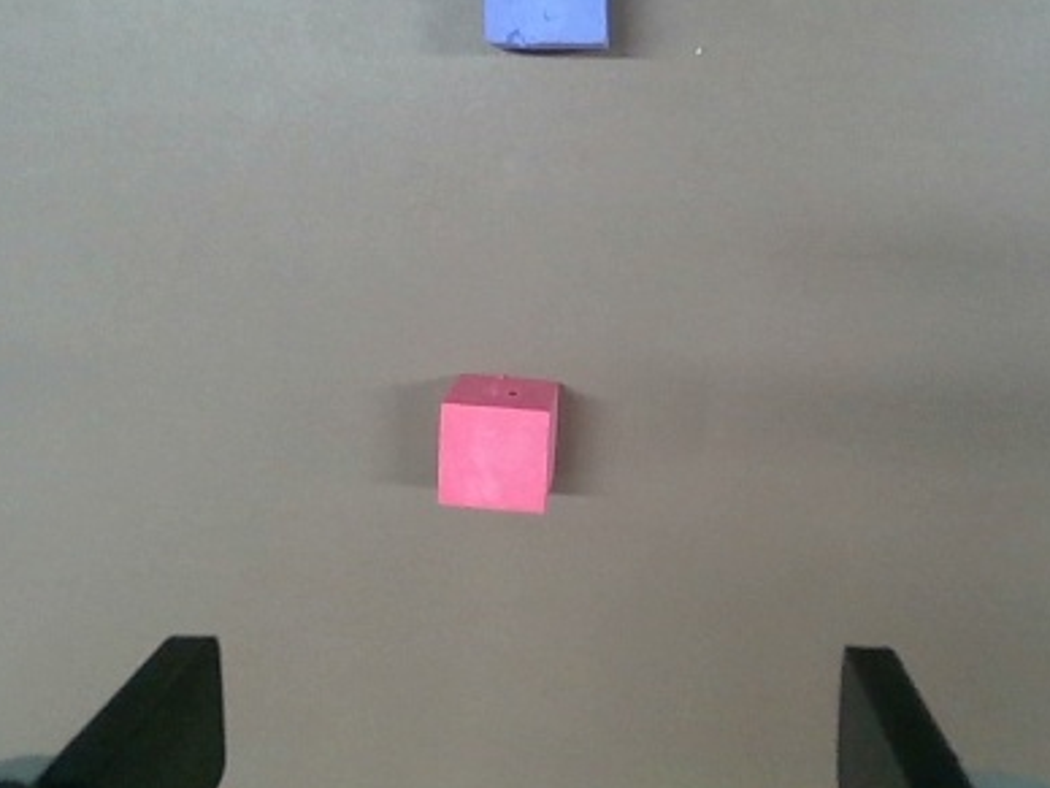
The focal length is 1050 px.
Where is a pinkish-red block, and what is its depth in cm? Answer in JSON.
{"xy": [496, 418], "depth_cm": 56.9}
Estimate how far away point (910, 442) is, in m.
0.619
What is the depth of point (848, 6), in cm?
57.4
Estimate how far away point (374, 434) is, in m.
0.631
